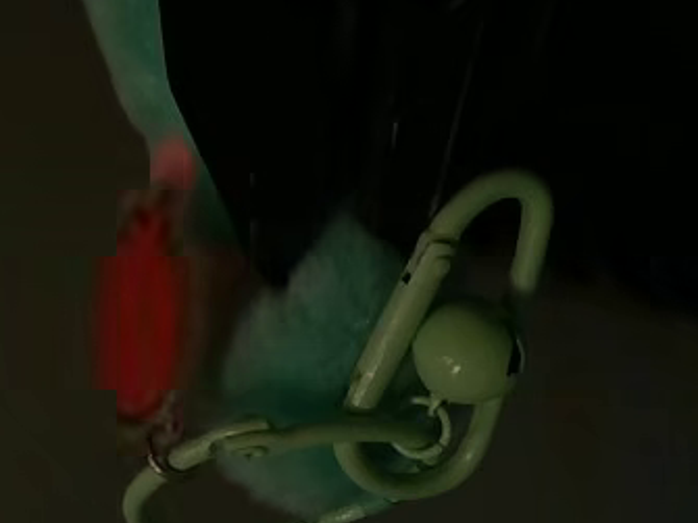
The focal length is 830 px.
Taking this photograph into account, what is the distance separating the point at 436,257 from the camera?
0.272 ft

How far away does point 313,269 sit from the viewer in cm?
8.6

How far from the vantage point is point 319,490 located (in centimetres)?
9.3

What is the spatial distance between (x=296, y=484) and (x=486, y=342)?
1.16 inches

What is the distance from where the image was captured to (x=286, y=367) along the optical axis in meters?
0.085

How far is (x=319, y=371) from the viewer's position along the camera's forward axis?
3.34 inches

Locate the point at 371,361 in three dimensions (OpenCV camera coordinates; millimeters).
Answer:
(2, 10, 79)

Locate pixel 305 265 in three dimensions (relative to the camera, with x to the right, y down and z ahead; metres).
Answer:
(-0.005, 0.001, 0.086)

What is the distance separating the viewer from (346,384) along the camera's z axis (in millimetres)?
83

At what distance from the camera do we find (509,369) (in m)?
0.083

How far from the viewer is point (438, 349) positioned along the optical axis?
7.8 centimetres

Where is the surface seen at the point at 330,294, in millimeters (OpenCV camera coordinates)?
(-2, 4, 86)

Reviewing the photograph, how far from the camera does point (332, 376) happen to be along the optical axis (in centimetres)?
8.5
